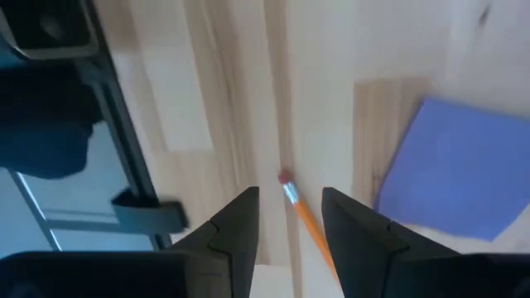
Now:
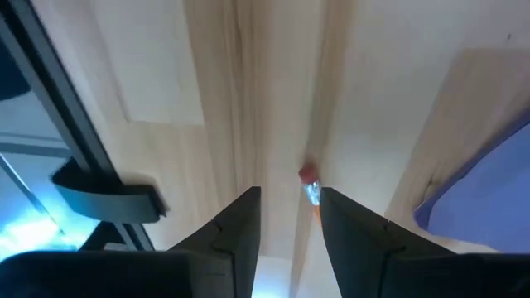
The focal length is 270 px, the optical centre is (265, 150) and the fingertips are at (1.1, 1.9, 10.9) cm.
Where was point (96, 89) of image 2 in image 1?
[147, 129]
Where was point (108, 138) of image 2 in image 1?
[153, 167]
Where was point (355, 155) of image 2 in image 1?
[314, 157]
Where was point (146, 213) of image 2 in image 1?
[173, 225]
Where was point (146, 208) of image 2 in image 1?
[174, 221]
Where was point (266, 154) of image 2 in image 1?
[254, 164]
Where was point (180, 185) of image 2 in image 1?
[199, 199]
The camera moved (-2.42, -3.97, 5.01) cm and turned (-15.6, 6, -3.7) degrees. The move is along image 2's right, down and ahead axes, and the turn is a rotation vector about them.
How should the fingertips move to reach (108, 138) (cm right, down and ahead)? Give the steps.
In image 1: (153, 167)
Lens distortion: small
Corrected for the turn = (153, 167) rotated by (15.6, -6, 3.7) degrees = (116, 83)
Shift in y = 83 - 138 = -55 px
Pixels from centre = 83 - 150 = -67 px
Depth = (focal length * move down - pixels from centre * move ahead) / shift = (270 * (-3.97) - (-67) * 5.01) / (-55) = (-1071.9 - (-335.67)) / (-55) = -736.23 / (-55) = 13.4 cm
Right of the camera = (x - centre x) * depth / focal length = (108 - 265) * 13.4 / 270 = -7.8 cm
Down from the camera = (y - centre y) * depth / focal length = (138 - 150) * 13.4 / 270 = -0.6 cm
Offset = (right, down, depth) - fingertips = (-7.8, -0.6, 13.4) - (1.1, 1.9, 10.9) = (-8.9, -2.5, 2.5) cm
Would closing now pinch that exact spot? no
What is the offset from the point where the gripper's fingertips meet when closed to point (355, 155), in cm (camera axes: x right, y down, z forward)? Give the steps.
In image 1: (314, 157)
Lens distortion: small
Corrected for the turn = (314, 157) rotated by (15.6, -6, 3.7) degrees = (288, 85)
Shift in y = 85 - 155 = -70 px
Pixels from centre = 85 - 150 = -65 px
Depth = (focal length * move down - pixels from centre * move ahead) / shift = (270 * (-3.97) - (-65) * 5.01) / (-70) = (-1071.9 - (-325.65)) / (-70) = -746.25 / (-70) = 10.7 cm
Right of the camera = (x - centre x) * depth / focal length = (355 - 265) * 10.7 / 270 = 3.6 cm
Down from the camera = (y - centre y) * depth / focal length = (155 - 150) * 10.7 / 270 = 0.2 cm
Offset = (right, down, depth) - fingertips = (3.6, 0.2, 10.7) - (1.1, 1.9, 10.9) = (2.5, -1.7, -0.2) cm
Would closing now pinch that exact spot? maybe
